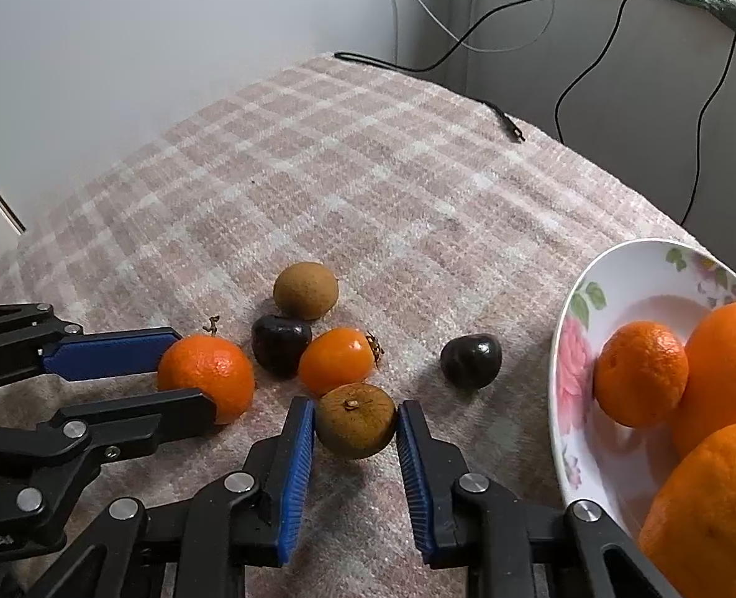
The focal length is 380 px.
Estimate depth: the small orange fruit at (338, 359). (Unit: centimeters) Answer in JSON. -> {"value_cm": 13.9}
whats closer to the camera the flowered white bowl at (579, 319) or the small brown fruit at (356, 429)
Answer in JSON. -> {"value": "small brown fruit"}
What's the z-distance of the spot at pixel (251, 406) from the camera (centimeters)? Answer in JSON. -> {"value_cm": 14.4}
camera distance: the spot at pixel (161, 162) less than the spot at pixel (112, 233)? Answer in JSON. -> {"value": false}
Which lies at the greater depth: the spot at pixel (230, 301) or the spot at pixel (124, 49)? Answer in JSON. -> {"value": "spot at pixel (124, 49)"}
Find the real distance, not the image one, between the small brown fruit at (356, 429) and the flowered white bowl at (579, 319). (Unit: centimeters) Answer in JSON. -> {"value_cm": 9.4}
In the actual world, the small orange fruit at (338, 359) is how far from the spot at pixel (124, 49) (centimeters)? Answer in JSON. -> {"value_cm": 31.3}
